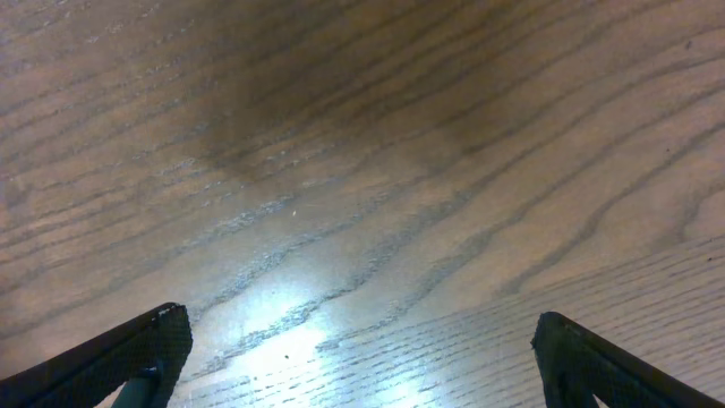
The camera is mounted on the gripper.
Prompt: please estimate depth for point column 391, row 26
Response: It's roughly 0.13 m from the lens.

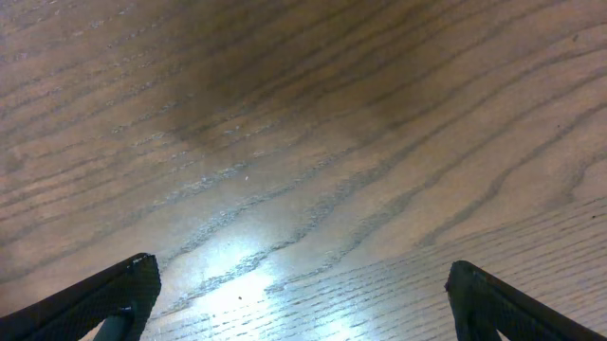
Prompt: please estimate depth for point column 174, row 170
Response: It's roughly 0.14 m from the lens.

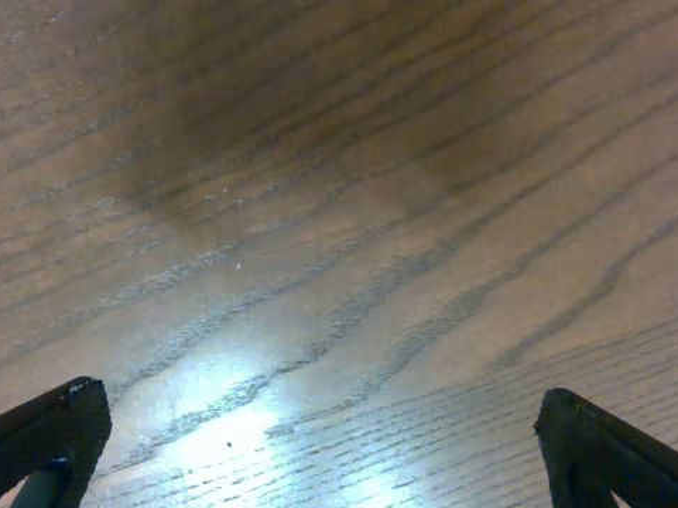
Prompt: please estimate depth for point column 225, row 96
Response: It's roughly 0.13 m from the lens.

